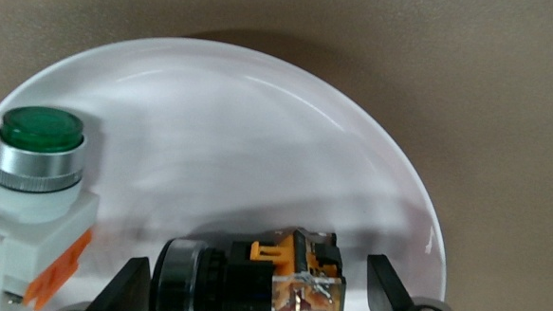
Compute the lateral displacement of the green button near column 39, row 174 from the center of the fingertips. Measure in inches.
2.6 in to the left
